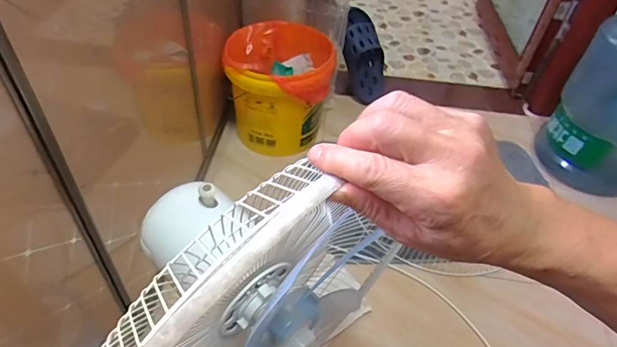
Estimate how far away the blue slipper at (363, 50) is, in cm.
126.0
